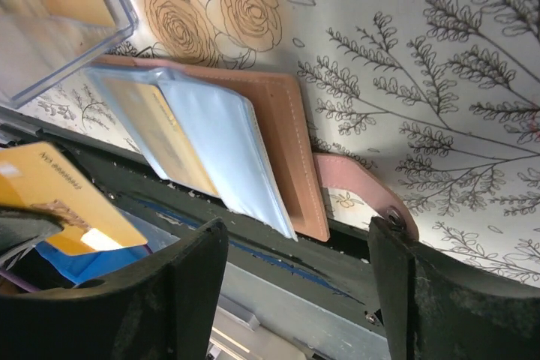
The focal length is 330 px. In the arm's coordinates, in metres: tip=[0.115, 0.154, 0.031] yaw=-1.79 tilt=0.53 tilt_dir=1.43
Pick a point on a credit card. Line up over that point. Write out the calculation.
Credit card: at (52, 195)
Where the gripper would land: (318, 192)
Error right in the picture ≈ -0.115 m
Error up in the picture ≈ 0.000 m
Picture right, in the arm's axes = (cos(yaw), sin(yaw)) = (cos(-1.79), sin(-1.79)) = (-0.217, -0.976)
Picture up, in the arm's axes = (-sin(yaw), cos(yaw)) = (0.976, -0.217)
Move = error right × picture right + error up × picture up = -0.115 × (-0.217, -0.976) + 0.000 × (0.976, -0.217) = (0.025, 0.112) m
Goal = tip + move = (0.115, 0.154) + (0.025, 0.112) = (0.140, 0.266) m
Length of the move = √(0.025² + 0.112²) = 0.115 m
Lined up to begin with (within 0.02 m)? 0.115 ≥ 0.02, so no
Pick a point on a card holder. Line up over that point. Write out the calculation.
Card holder: at (296, 143)
Where the gripper would land: (318, 192)
Error right in the picture ≈ -0.011 m
Error up in the picture ≈ 0.027 m
Picture right, in the arm's axes = (cos(yaw), sin(yaw)) = (cos(-1.79), sin(-1.79)) = (-0.217, -0.976)
Picture up, in the arm's axes = (-sin(yaw), cos(yaw)) = (0.976, -0.217)
Move = error right × picture right + error up × picture up = -0.011 × (-0.217, -0.976) + 0.027 × (0.976, -0.217) = (0.029, 0.005) m
Goal = tip + move = (0.115, 0.154) + (0.029, 0.005) = (0.144, 0.159) m
Length of the move = √(0.029² + 0.005²) = 0.029 m
Lined up to begin with (within 0.02 m)? 0.029 ≥ 0.02, so no
